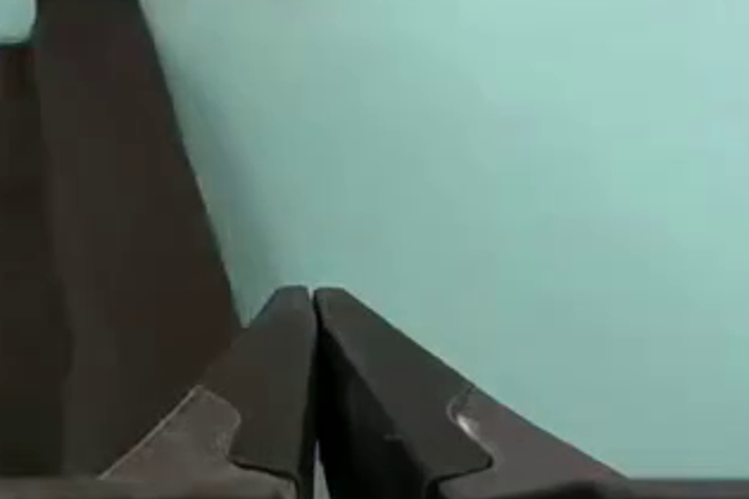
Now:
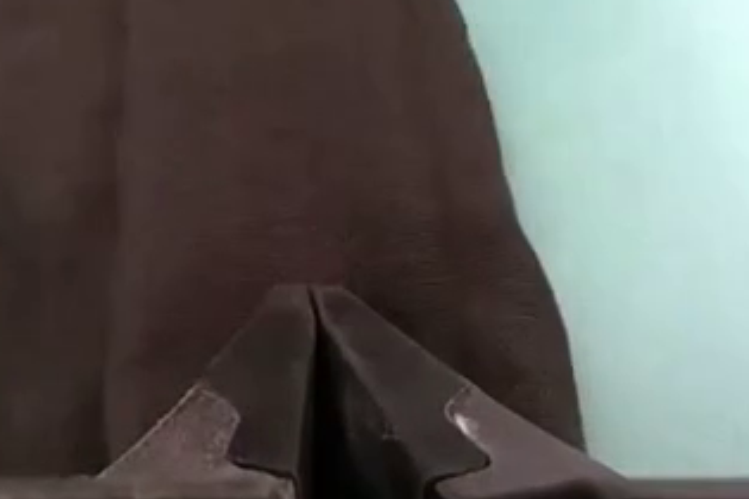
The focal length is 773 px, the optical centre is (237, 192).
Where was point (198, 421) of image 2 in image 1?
on the gripper
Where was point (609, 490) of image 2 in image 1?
on the gripper
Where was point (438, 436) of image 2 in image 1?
on the gripper
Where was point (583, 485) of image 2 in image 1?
on the gripper
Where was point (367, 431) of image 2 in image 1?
on the gripper
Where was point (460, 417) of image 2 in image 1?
on the gripper
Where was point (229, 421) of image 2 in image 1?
on the gripper
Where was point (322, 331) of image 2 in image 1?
on the gripper
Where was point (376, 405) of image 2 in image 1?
on the gripper
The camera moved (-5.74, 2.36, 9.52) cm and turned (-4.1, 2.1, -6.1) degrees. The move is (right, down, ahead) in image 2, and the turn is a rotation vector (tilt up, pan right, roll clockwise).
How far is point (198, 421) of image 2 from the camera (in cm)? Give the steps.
Match in image 1: it moves with the camera, so can't triangulate
Depth: about 6.7 cm
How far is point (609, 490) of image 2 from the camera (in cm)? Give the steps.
Match in image 1: it moves with the camera, so can't triangulate
Depth: about 3.6 cm
